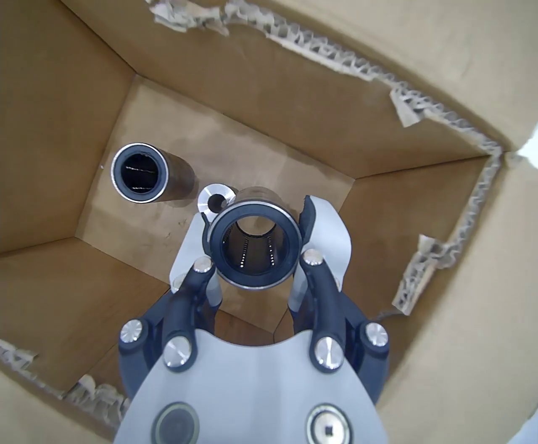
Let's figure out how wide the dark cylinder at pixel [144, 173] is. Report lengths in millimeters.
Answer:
Best guess: 49 millimeters.
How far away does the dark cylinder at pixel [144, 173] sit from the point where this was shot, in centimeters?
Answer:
I'd say 19.9 centimeters.
